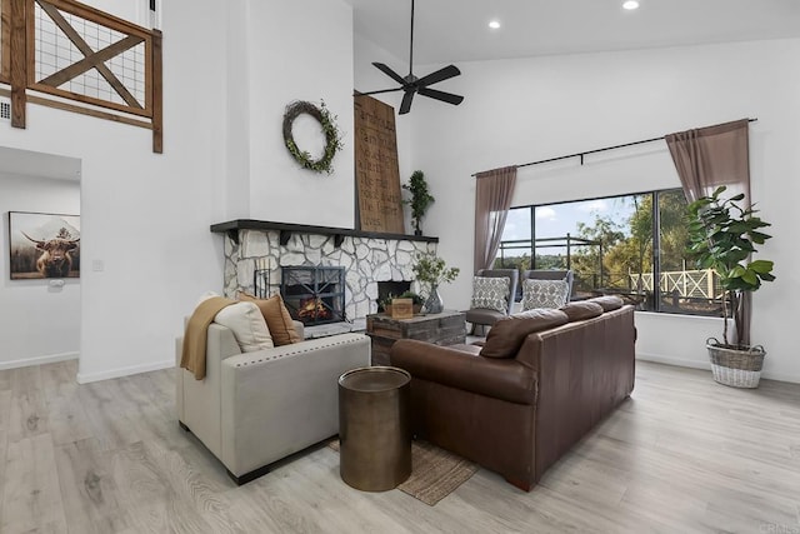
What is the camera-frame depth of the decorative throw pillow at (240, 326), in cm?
208.4
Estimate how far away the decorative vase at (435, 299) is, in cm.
396.3
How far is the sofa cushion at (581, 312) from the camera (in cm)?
236.3
